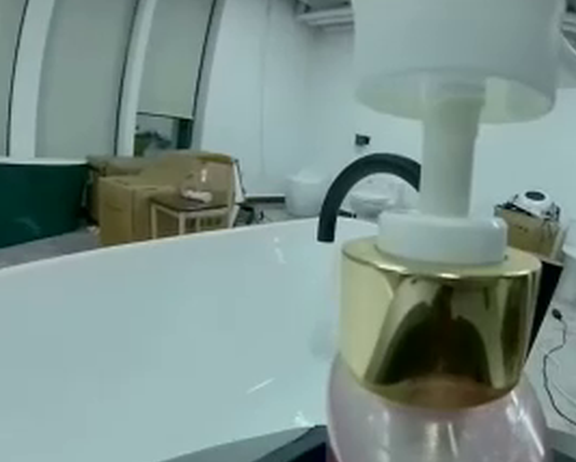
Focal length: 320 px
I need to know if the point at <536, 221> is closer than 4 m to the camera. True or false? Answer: true
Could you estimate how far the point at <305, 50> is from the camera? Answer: 4.43 m
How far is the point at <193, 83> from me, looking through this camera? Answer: 3.72 m
